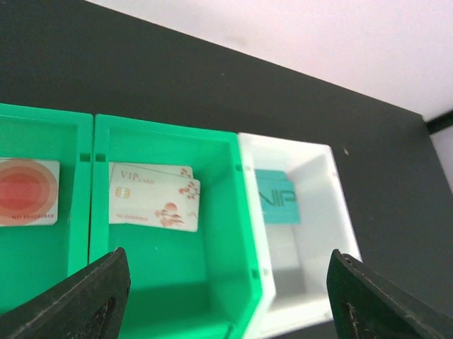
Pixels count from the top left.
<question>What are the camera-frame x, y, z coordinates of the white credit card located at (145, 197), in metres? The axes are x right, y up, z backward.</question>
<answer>(-0.076, -0.024, -0.257)</answer>
